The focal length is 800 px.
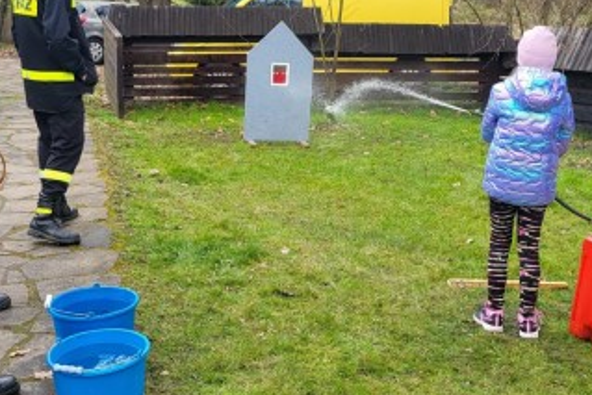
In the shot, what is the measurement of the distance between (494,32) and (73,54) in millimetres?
8392

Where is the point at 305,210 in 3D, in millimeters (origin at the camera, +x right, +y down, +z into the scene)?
(73, 99, 6292)

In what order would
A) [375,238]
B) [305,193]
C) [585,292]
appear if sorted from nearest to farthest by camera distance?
[585,292] < [375,238] < [305,193]

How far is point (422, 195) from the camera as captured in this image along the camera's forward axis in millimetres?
6830

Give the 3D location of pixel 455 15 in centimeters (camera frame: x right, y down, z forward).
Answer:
(317, -361, 1569)

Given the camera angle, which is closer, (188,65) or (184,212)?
(184,212)

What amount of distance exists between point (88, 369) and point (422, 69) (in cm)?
1014

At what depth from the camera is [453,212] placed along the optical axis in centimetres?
631

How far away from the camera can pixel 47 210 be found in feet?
17.0

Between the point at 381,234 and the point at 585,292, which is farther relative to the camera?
the point at 381,234

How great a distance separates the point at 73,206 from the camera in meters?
5.92

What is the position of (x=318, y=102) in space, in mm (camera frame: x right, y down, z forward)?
(334, -1423, 11953)

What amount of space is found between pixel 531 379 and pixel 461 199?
3.29 metres

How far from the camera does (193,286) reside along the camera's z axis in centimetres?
445

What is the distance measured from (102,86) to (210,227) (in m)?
9.71

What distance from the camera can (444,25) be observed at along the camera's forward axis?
1294cm

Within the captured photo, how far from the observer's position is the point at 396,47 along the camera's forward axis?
12.0 meters

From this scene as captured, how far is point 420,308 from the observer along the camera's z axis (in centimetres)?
433

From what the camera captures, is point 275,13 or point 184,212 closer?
point 184,212

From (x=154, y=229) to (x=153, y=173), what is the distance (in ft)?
6.50

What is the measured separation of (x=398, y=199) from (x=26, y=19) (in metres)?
3.27

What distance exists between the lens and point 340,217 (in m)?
6.10

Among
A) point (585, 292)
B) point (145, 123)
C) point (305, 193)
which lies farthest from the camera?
point (145, 123)
